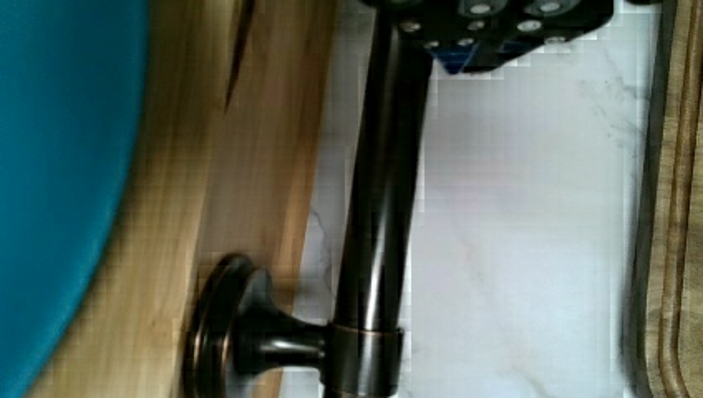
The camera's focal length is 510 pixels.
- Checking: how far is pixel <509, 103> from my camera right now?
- Roughly 0.243 m.
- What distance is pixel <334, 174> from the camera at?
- The depth is 0.247 m.
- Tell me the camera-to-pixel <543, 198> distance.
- Roughly 0.237 m from the viewpoint.
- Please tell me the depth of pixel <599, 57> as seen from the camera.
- The depth is 0.240 m.
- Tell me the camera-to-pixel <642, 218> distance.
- Roughly 0.230 m.
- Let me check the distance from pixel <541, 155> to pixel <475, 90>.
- About 0.044 m.
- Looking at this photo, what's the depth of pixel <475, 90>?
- Looks like 0.246 m.
